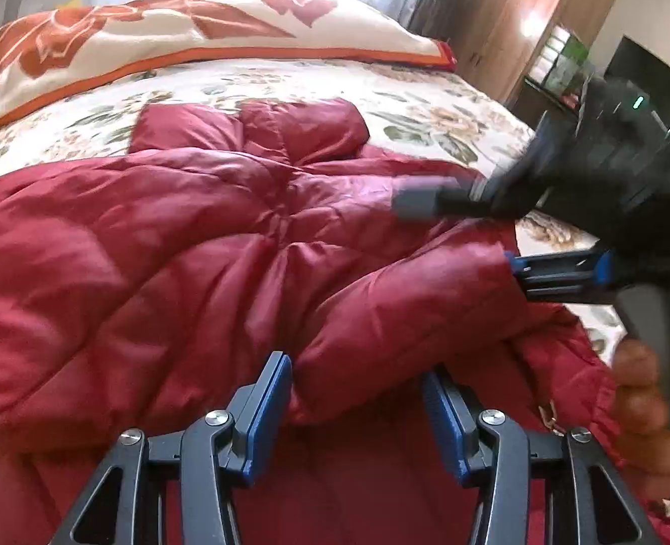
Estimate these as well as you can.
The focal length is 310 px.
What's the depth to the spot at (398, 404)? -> 16.5 cm.
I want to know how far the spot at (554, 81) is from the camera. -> 142.3 cm.
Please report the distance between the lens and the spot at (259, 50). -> 56.3 cm.
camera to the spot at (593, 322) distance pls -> 24.4 cm.
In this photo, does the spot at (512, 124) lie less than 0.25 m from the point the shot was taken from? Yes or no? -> No.
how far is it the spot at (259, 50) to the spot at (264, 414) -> 73.2 cm.
